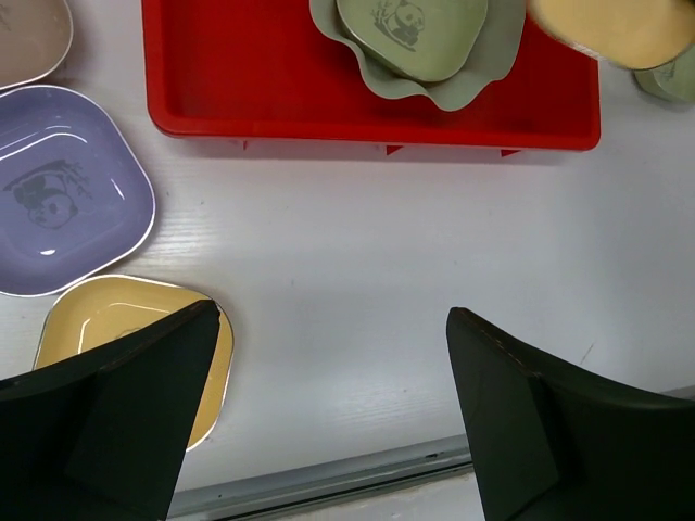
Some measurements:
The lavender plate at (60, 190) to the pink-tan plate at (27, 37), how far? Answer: 124 mm
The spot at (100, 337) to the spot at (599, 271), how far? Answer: 570 mm
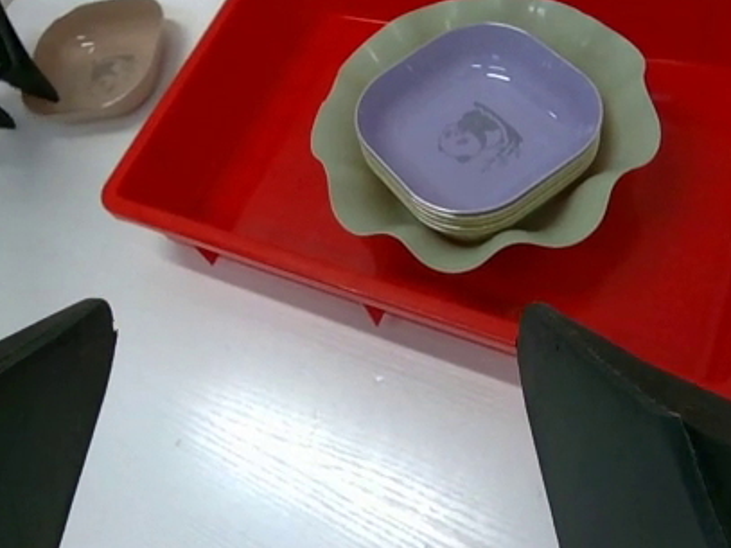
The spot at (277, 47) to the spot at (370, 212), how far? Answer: 232 mm
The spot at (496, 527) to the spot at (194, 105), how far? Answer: 376 mm
